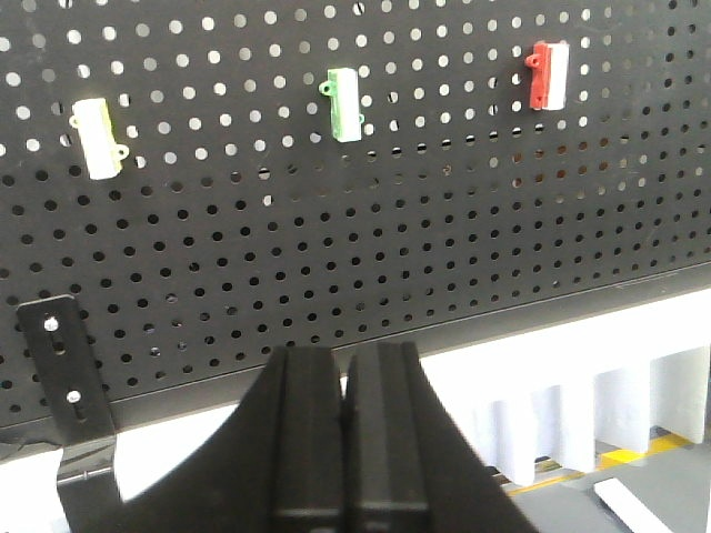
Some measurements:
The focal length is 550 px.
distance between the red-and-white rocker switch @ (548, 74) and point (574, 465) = 1.303 m
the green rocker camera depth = 0.288 m
